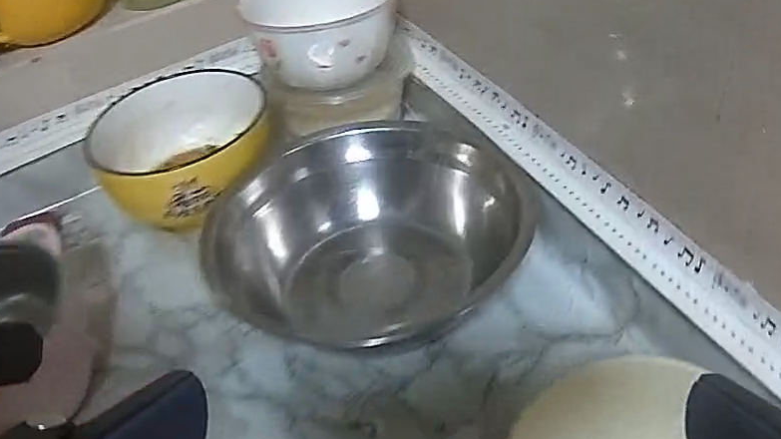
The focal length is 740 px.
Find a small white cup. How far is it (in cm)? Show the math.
Location: (301, 37)
Edges: (254, 38), (395, 17)
Size in pixels = sqrt((395 - 254)**2 + (38 - 17)**2) = 143 px
Physical size ~ 9.4 cm
Distance from the camera = focal length * physical size / size in pixels = 740 * 9.4 / 143 = 48.6 cm
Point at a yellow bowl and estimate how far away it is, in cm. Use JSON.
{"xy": [185, 136], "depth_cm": 54.4}
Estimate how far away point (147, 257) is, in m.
0.487
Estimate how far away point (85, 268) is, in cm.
48.1
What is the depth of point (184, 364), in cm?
41.0
